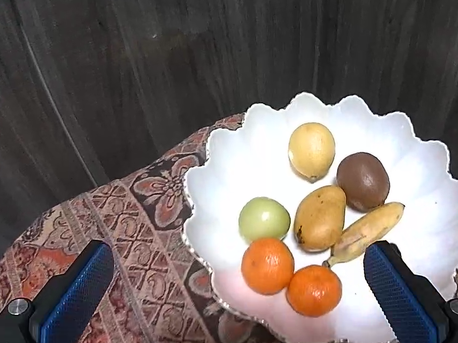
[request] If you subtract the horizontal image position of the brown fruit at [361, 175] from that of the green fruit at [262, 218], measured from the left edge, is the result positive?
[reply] no
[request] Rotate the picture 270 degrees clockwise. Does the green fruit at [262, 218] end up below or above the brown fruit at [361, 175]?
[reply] below
